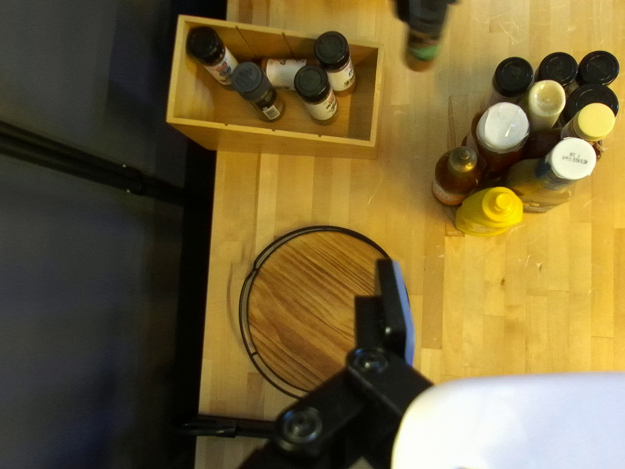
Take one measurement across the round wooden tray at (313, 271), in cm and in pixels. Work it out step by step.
Physical span ≈ 24.0 cm
Edge pixels: (271, 382), (334, 226)
Span in the image = √((334 - 271)² + (382 - 226)²) = 168 px
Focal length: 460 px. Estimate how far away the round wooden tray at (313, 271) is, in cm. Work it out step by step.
Distance from the camera = focal length · physical span / span in the image = 460 · 24.0 / 168 = 65.7 cm
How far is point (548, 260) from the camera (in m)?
0.633
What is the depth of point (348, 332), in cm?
64.0
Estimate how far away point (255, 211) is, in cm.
70.1
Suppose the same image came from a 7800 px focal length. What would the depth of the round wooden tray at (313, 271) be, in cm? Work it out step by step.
Distance from the camera = focal length · physical span / span in the image = 7800 · 24.0 / 168 = 1114.3 cm
